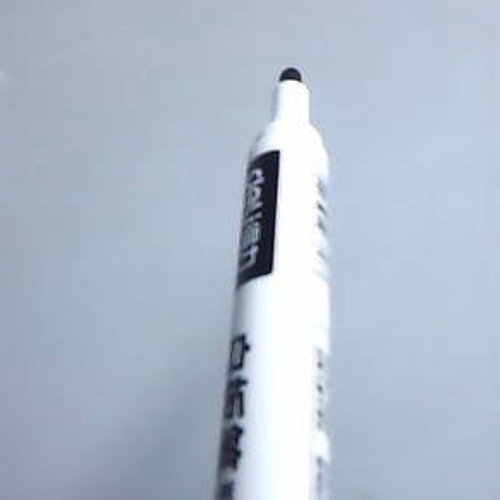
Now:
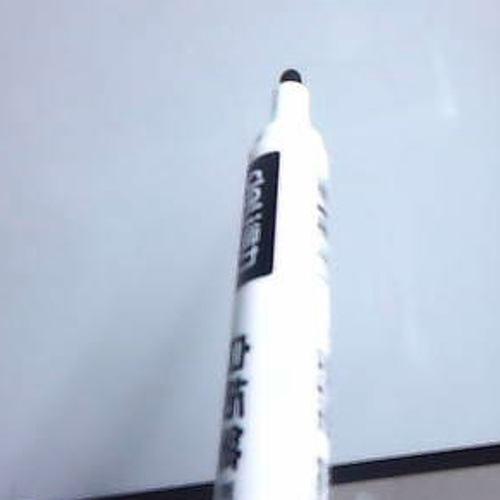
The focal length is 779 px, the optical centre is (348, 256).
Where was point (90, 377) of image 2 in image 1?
hidden
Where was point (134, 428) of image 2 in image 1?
hidden
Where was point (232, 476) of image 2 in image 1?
on the gripper
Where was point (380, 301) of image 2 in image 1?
out of view
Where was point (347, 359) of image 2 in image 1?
out of view
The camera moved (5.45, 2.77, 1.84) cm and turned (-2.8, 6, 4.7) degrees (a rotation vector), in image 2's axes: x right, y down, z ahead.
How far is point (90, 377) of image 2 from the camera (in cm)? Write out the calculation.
Same point in image 1: hidden, so can't triangulate
Depth by eye ≈ 47.7 cm
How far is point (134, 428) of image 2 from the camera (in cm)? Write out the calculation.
Same point in image 1: hidden, so can't triangulate
Depth by eye ≈ 49.2 cm
